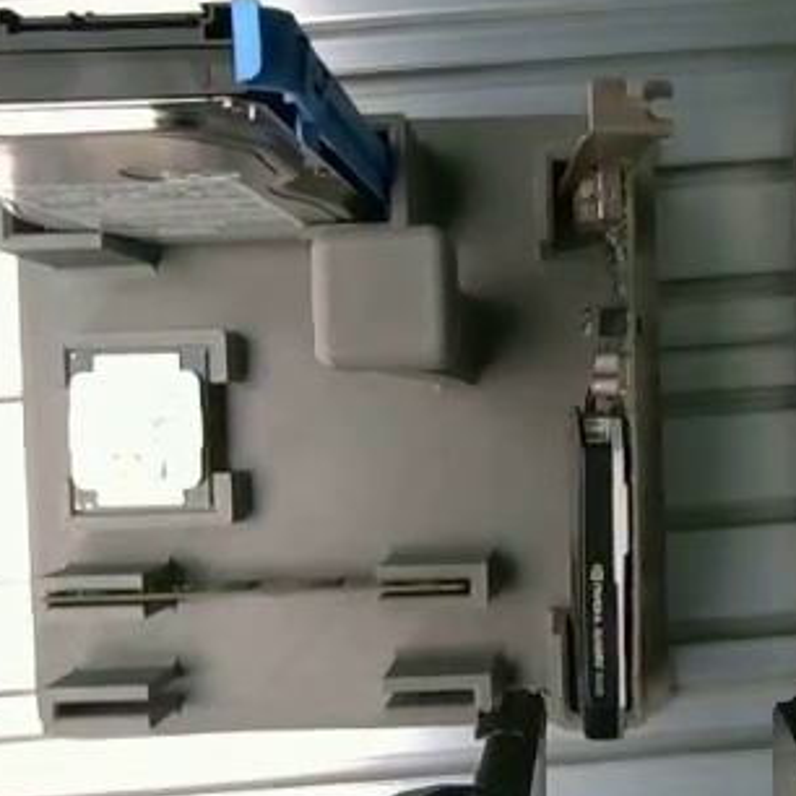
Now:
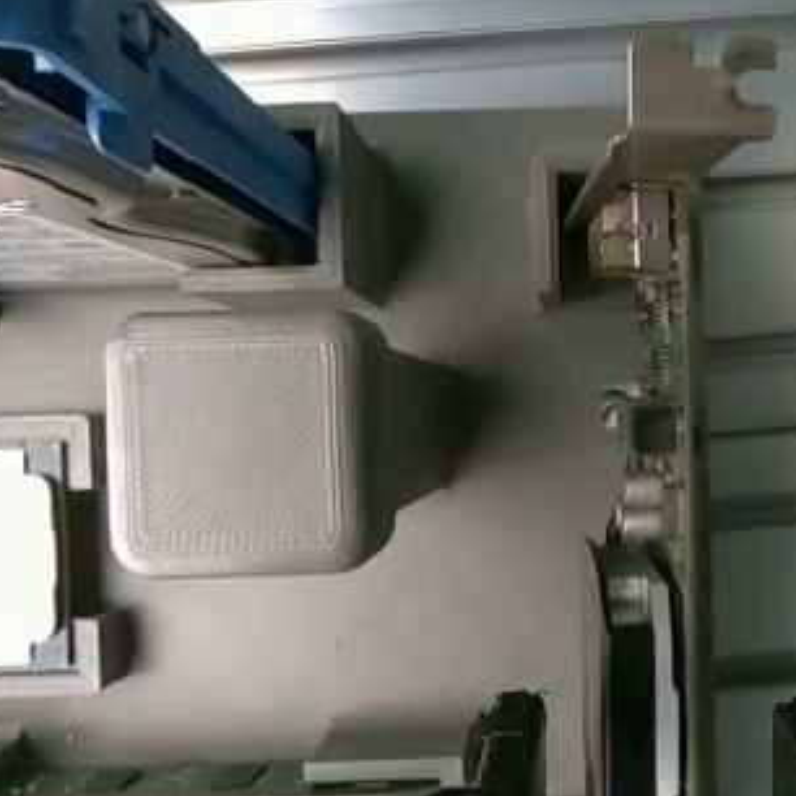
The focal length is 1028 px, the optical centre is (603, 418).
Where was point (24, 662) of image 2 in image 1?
[179, 502]
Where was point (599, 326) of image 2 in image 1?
[581, 269]
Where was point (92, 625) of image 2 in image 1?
[226, 477]
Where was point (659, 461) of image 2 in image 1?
[616, 342]
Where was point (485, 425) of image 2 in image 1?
[501, 340]
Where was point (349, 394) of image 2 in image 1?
[441, 268]
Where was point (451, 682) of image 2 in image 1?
[476, 520]
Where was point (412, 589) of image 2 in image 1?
[449, 457]
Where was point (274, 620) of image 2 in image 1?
[351, 479]
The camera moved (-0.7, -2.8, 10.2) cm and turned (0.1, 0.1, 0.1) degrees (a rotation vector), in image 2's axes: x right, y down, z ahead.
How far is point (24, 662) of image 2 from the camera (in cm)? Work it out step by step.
In image 1: (179, 502)
Lens distortion: small
Without the rotation = (179, 502) rotated by (-0.1, -0.1, -0.1) degrees = (177, 505)
Disparity in y = 505 - 662 = -157 px
Pixels from centre = 505 - 418 = 87 px
Depth = (focal length · move down - pixels from centre · move ahead) / disparity = (1028 · (-2.8) - 87 · 10.2) / (-157) = (-2878.4 - 887.4) / (-157) = -3765.8 / (-157) = 24.0 cm
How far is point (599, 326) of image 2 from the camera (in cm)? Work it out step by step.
In image 1: (581, 269)
Lens distortion: small
Without the rotation = (581, 269) rotated by (-0.1, -0.1, -0.1) degrees = (579, 271)
Disparity in y = 271 - 326 = -55 px
Pixels from centre = 271 - 418 = -147 px
Depth = (focal length · move down - pixels from centre · move ahead) / disparity = (1028 · (-2.8) - (-147) · 10.2) / (-55) = (-2878.4 - (-1499.4)) / (-55) = -1379 / (-55) = 25.1 cm
